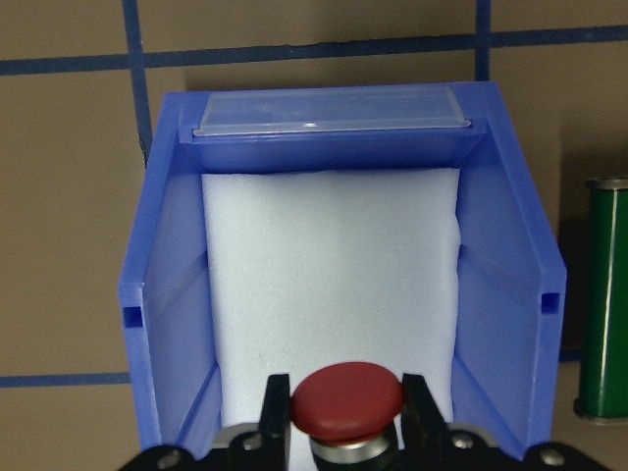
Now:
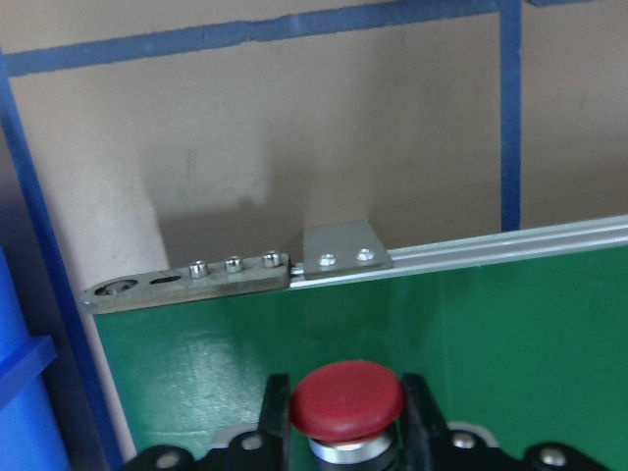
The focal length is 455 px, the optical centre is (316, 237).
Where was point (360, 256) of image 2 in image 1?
out of view
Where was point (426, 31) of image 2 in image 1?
out of view
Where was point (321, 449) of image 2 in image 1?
moved
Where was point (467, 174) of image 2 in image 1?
out of view
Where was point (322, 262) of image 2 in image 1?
out of view
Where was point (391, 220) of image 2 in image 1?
out of view
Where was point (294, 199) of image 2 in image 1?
out of view
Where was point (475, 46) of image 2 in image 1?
out of view
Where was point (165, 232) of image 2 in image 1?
[564, 164]
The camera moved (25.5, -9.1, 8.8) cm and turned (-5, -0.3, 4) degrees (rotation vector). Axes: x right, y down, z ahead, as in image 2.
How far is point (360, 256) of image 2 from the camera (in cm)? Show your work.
In image 1: out of view, so can't triangulate
Depth ≈ 17.5 cm
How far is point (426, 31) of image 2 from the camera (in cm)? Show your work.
In image 1: out of view, so can't triangulate
Depth ≈ 21.0 cm
